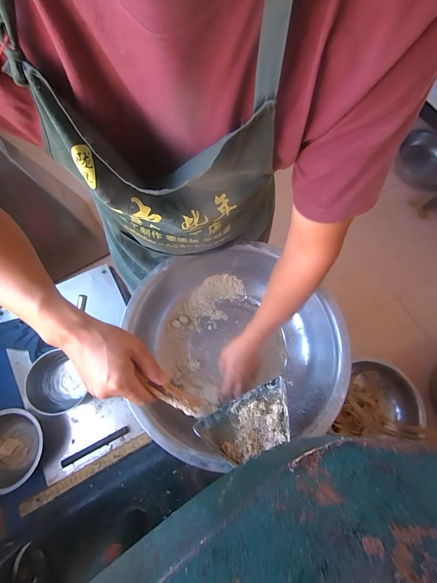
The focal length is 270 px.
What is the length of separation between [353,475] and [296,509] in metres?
0.045

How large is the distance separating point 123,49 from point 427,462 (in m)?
0.353

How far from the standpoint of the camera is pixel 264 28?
6.78 inches

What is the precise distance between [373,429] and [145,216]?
4.443ft

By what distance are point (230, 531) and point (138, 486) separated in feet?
2.089

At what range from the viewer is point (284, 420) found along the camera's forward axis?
445mm

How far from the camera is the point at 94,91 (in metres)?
0.214

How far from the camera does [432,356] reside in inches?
53.04

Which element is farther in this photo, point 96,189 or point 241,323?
point 241,323

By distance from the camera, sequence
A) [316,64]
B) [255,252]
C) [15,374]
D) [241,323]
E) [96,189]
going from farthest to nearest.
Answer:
[15,374] → [241,323] → [255,252] → [96,189] → [316,64]

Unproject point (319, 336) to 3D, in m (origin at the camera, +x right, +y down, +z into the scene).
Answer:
(0.219, 0.098, 0.576)

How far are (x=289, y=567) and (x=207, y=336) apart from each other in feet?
1.657

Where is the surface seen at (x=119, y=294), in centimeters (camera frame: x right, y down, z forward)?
(-32.6, 0.9, 87.8)

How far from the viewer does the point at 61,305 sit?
311mm

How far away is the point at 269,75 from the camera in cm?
19.2

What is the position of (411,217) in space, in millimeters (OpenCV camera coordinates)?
(1165, -448, 1612)

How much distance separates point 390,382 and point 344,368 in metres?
0.962

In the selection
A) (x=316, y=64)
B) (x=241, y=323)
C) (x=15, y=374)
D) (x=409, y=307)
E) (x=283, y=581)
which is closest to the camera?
(x=283, y=581)

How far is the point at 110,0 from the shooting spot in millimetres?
159

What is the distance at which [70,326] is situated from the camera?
0.308 meters

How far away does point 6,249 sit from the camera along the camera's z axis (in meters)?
0.328

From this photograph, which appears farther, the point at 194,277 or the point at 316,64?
the point at 194,277

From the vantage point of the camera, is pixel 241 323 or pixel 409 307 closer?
pixel 241 323
